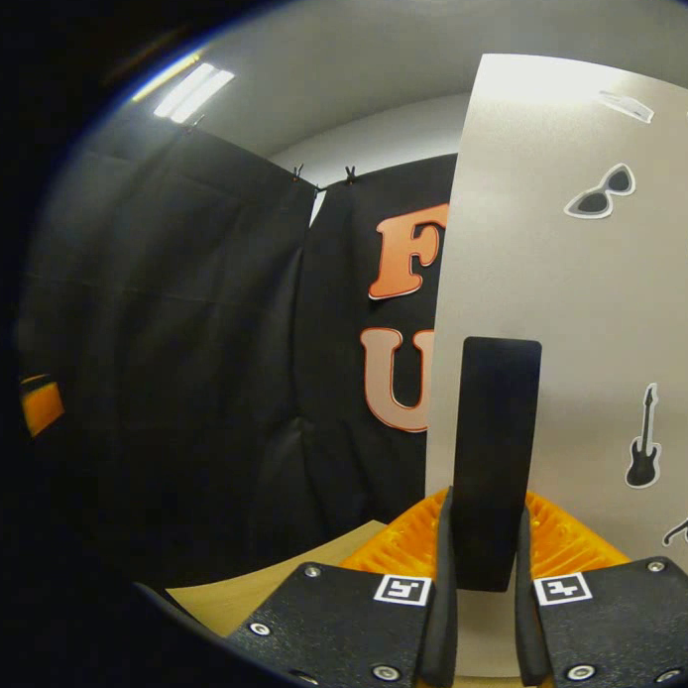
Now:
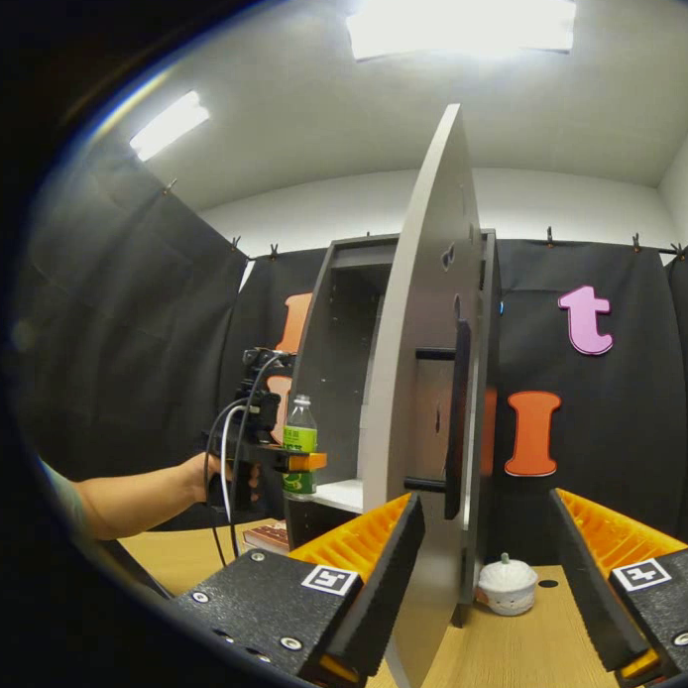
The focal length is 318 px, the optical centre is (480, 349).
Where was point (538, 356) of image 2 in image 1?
out of view
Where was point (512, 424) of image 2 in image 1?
out of view
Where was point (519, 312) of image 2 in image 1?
out of view
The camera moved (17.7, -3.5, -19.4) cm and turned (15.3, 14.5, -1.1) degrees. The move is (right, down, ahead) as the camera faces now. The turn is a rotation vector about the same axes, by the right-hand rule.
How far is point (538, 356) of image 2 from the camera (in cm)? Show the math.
Match in image 1: out of view, so can't triangulate
Estimated depth ~ 83.5 cm
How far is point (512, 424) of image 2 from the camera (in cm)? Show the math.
Match in image 1: out of view, so can't triangulate
Estimated depth ~ 78.2 cm
